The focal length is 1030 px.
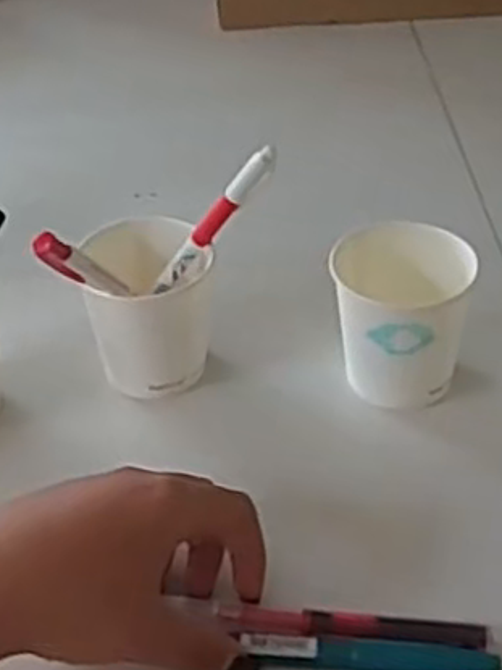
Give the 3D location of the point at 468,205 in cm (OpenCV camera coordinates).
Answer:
(14.0, -8.4, 66.2)

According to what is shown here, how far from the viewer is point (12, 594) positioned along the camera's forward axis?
34.5 cm

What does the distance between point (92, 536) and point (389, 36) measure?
0.630 m

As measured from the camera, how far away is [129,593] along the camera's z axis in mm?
375

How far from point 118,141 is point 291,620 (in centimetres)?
40.5

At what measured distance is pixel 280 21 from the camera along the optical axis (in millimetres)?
874

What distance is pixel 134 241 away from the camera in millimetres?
530

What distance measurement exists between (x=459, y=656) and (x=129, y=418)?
0.668 feet

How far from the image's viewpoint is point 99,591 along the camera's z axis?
366mm

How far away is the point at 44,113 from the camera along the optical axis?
2.461 ft

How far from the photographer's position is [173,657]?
388mm

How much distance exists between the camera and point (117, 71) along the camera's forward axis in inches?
32.12

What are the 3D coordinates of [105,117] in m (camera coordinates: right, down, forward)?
(-0.108, -0.162, 0.748)

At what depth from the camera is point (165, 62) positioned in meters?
0.835

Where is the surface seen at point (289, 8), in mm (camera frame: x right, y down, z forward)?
(34, -282, 865)

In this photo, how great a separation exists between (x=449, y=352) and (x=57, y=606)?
0.242m

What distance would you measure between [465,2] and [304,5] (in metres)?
0.139
